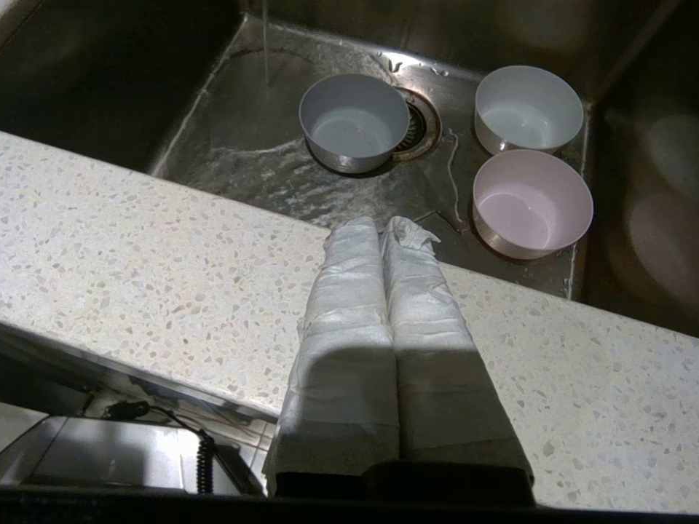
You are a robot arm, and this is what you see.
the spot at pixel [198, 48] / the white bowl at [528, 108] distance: 40 cm
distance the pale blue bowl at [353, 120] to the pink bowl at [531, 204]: 22 cm
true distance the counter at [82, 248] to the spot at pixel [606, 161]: 52 cm
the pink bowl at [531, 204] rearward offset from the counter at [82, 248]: 28 cm
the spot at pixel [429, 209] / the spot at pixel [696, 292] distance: 26 cm
